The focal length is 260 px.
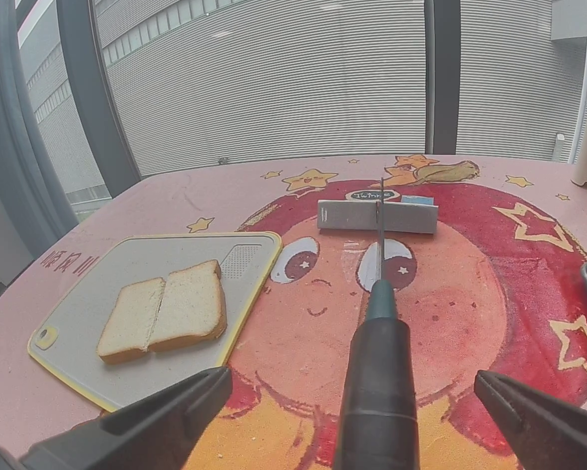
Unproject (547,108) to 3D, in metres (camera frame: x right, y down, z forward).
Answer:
(0.748, -0.415, 0.506)

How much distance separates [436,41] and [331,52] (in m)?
0.35

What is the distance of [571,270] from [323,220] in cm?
23.5

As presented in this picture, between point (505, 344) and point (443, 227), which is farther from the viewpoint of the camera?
point (443, 227)

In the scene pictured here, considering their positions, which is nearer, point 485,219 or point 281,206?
point 485,219

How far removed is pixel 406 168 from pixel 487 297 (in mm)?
267

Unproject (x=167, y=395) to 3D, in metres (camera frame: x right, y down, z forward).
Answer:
(-0.041, 0.048, 0.070)

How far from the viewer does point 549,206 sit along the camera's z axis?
0.689 feet

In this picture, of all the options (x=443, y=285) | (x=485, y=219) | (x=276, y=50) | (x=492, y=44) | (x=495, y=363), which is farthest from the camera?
(x=276, y=50)

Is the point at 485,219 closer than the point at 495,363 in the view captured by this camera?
No

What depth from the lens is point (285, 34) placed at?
741 millimetres

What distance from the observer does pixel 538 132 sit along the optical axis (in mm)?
557

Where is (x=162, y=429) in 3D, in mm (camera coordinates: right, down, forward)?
(-39, 52, 59)

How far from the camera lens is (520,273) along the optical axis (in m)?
0.15

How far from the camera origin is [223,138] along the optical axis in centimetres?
105.4

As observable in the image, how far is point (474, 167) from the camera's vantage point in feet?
1.09

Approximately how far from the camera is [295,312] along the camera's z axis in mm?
183

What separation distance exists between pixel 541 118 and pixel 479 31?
334 mm

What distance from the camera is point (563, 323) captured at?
4.17 inches

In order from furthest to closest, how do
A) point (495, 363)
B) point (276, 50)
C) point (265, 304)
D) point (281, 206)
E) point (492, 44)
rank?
point (276, 50)
point (492, 44)
point (281, 206)
point (265, 304)
point (495, 363)

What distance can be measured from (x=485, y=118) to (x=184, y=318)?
888 mm

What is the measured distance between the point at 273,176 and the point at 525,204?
0.37 metres

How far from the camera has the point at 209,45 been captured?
846 mm
